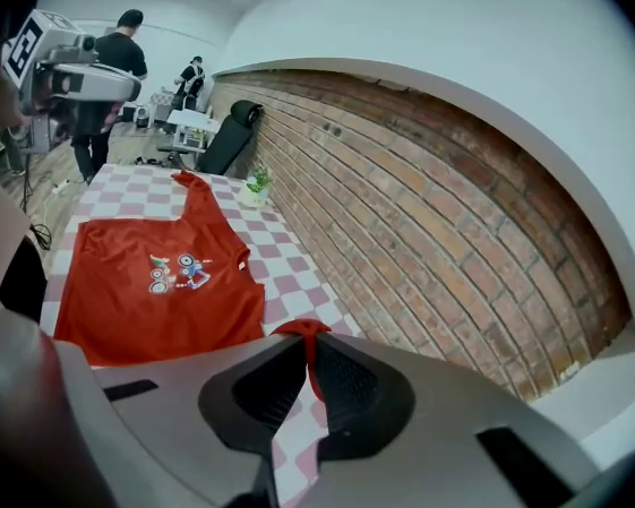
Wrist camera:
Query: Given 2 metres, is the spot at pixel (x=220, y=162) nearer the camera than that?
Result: yes
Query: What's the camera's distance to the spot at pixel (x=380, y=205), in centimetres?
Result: The depth is 48.7 centimetres.
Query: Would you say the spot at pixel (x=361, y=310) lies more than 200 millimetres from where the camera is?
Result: yes
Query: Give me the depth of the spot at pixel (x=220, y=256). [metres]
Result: It's about 0.456 metres away.
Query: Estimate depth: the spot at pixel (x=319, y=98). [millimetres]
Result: I'd say 601 millimetres.
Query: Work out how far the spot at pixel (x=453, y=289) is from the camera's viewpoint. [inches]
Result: Maybe 14.5 inches.
